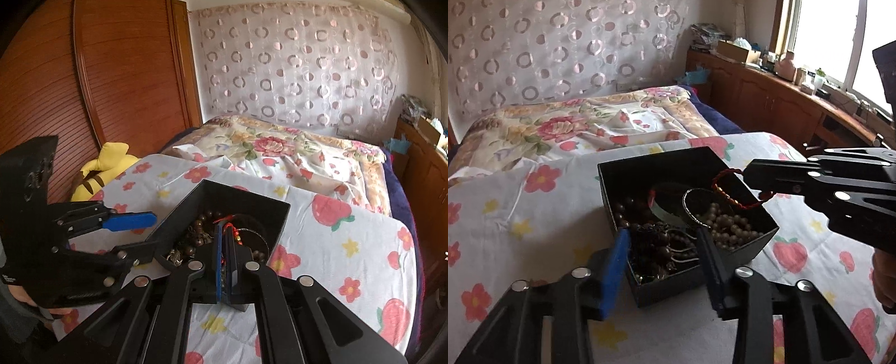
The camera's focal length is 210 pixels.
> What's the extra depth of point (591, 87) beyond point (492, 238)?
about 154.7 cm
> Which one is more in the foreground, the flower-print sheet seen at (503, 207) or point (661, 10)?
the flower-print sheet seen at (503, 207)
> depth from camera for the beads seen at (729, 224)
about 19.4 cm
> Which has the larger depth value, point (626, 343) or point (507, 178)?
point (507, 178)
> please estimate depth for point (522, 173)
about 24.9 cm
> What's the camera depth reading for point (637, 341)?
about 13.0 cm
